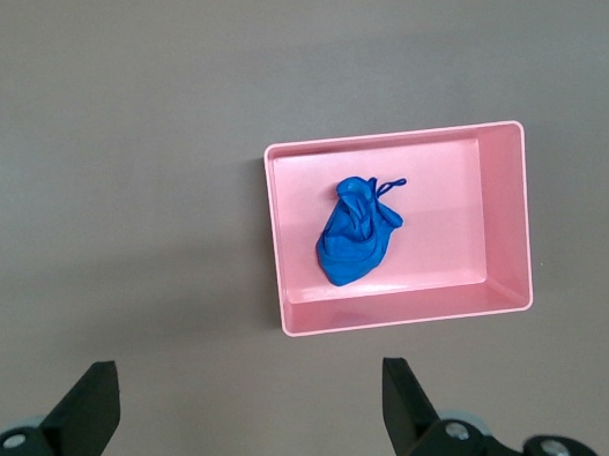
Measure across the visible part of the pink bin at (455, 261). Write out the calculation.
Physical span ~ 33.2 cm
Opposite edges: (274, 241), (527, 216)
Span in the image = sqrt((527 - 274)**2 + (241 - 216)**2) = 254 px
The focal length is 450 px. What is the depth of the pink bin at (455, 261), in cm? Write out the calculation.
Distance from the camera = focal length * physical span / span in the image = 450 * 33.2 / 254 = 58.8 cm
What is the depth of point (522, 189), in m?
0.556
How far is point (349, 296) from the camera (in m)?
0.650
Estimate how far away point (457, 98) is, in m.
0.628
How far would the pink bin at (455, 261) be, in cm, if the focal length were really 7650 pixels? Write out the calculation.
Distance from the camera = focal length * physical span / span in the image = 7650 * 33.2 / 254 = 999.9 cm
